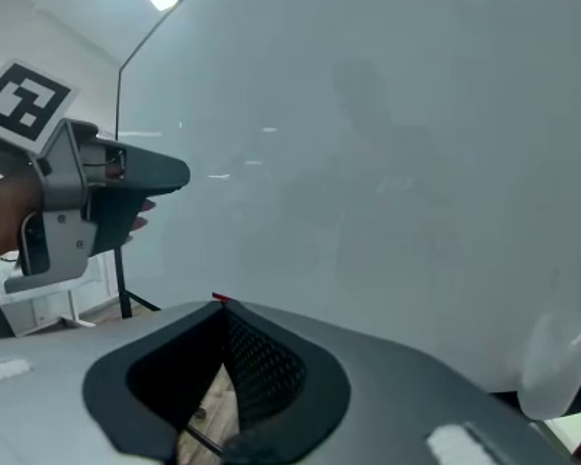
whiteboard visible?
yes

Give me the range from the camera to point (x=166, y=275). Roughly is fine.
about 19 inches

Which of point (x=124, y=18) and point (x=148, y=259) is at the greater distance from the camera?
point (x=124, y=18)

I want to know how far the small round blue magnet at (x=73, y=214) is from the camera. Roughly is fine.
not visible

